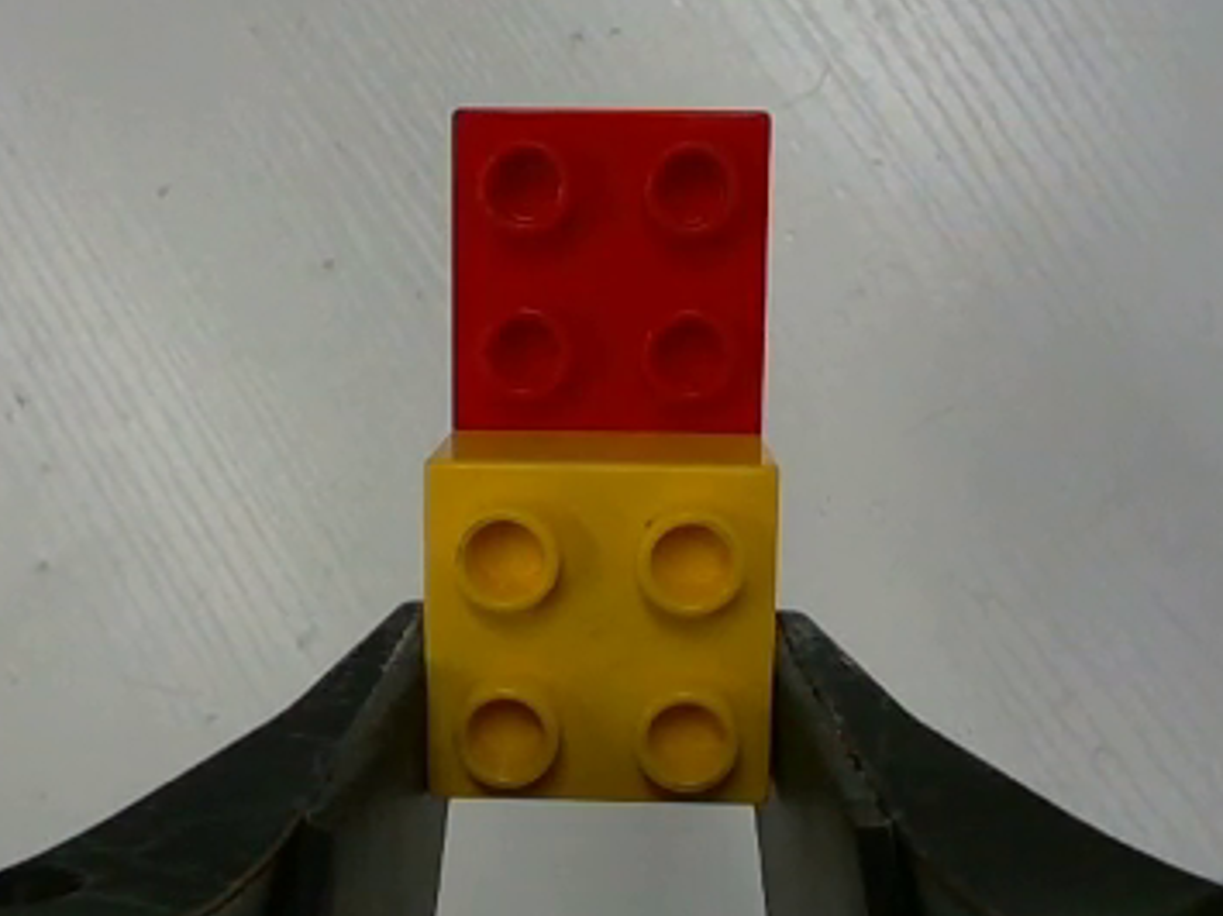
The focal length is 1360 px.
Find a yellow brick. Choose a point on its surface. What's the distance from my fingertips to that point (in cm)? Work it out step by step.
Where the fingertips would meet: pixel (598, 636), depth ~ 14.9 cm
Yellow brick: pixel (597, 563), depth ~ 11.9 cm
Ahead = object depth - fingertip depth = 11.9 - 14.9 = -3.0 cm
Right of the fingertips ~ 0.0 cm
Down from the fingertips ~ -1.1 cm
Distance = sqrt(ahead**2 + right**2 + down**2) = sqrt((-3.0)**2 + 0.0**2 + (-1.1)**2) = 3.2 cm
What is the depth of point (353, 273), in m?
0.276
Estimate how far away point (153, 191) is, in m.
0.282
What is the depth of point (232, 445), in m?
0.279
